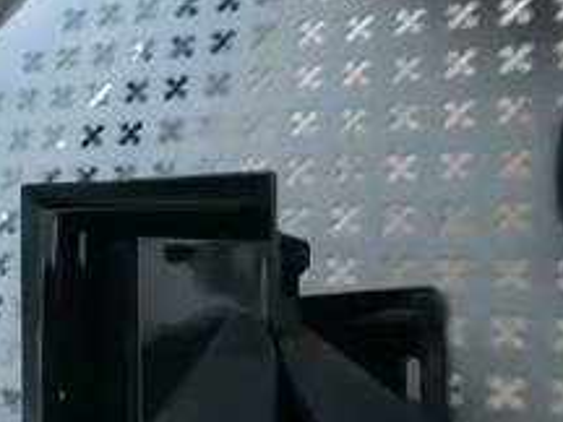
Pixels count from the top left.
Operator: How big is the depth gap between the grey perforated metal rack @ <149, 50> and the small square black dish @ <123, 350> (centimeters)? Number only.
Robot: 10.9
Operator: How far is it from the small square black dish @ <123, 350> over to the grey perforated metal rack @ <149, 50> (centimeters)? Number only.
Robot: 13.1
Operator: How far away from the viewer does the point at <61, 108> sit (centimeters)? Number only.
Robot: 25.5
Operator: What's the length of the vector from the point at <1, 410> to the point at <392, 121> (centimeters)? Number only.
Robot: 13.0
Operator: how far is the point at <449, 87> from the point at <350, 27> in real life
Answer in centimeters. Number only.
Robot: 3.4
